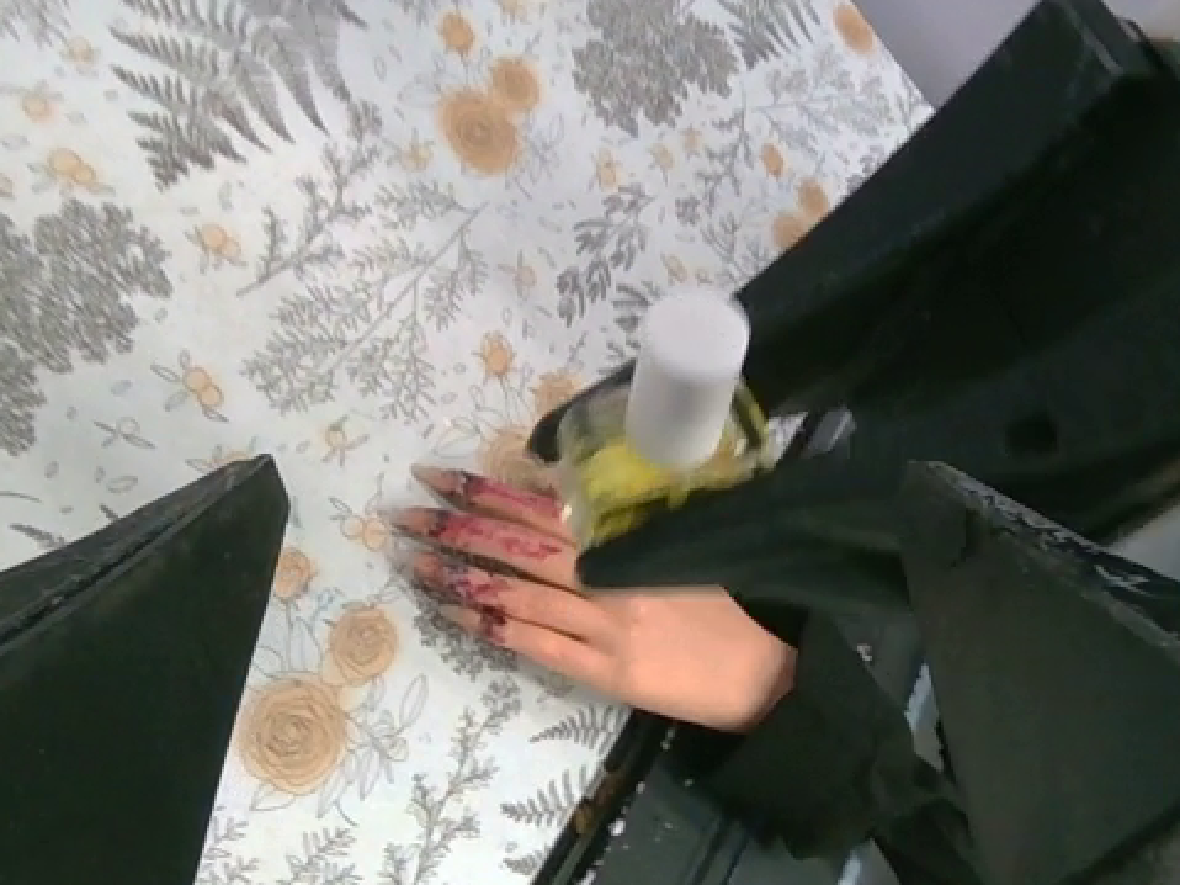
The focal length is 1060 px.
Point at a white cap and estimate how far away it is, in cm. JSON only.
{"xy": [688, 338], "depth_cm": 15.3}
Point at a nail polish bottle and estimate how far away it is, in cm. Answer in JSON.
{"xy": [658, 440], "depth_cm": 16.9}
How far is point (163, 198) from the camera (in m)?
0.418
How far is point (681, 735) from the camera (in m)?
0.476
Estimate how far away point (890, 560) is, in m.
0.195
